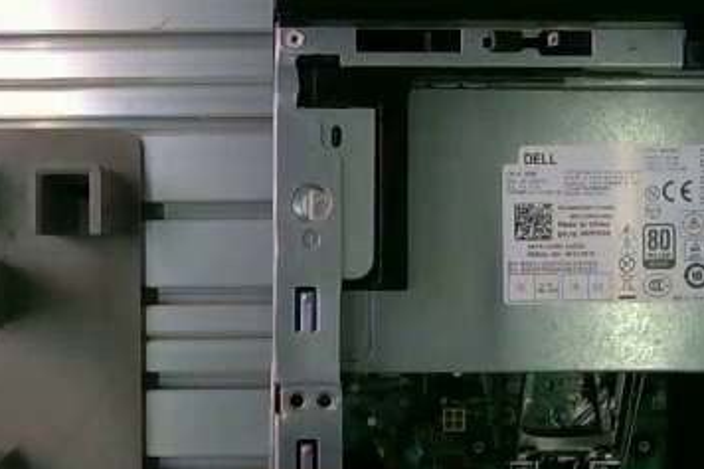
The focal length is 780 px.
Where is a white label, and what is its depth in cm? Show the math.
Position in the image: (604, 224)
Edge pixels: (645, 147), (647, 301)
Apparent span = √((647 - 645)² + (301 - 147)²) = 154 px
Physical span ≈ 4.1 cm
Depth = focal length × physical span / apparent span = 780 × 4.1 / 154 = 20.8 cm
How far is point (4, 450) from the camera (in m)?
0.361
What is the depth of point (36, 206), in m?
0.322
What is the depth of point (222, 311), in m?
0.367
